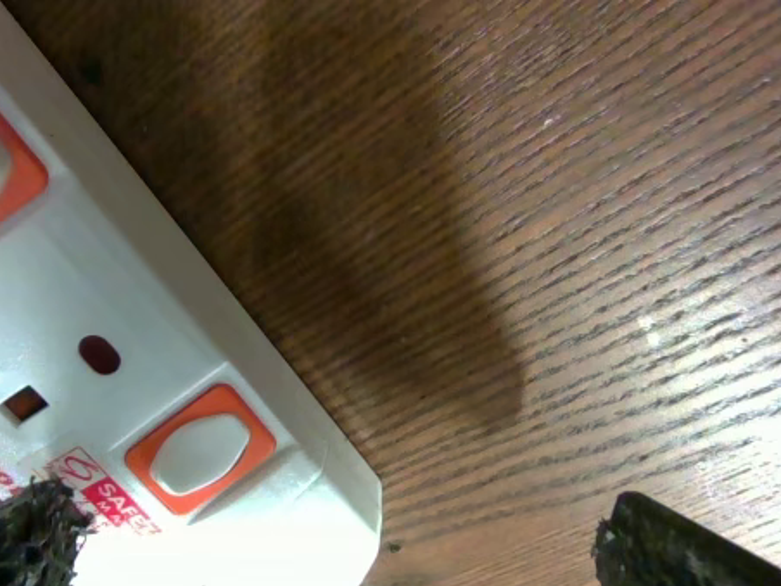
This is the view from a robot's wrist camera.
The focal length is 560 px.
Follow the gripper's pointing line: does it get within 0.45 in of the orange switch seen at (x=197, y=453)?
no
